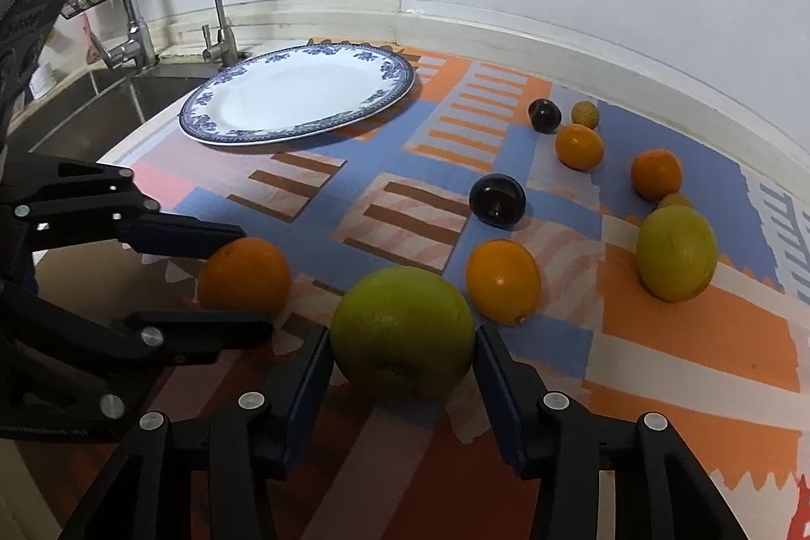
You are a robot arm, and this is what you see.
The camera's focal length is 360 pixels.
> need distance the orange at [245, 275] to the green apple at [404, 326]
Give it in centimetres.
Close to 6.8 centimetres.
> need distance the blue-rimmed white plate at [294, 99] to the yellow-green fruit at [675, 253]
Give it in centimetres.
Close to 30.4 centimetres.
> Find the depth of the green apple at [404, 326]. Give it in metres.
0.100 metres.
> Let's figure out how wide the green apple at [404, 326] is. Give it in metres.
Maybe 0.047 metres.
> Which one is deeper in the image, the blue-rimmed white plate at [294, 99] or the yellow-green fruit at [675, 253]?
It's the blue-rimmed white plate.
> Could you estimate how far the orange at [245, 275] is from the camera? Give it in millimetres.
It's roughly 128 millimetres from the lens.
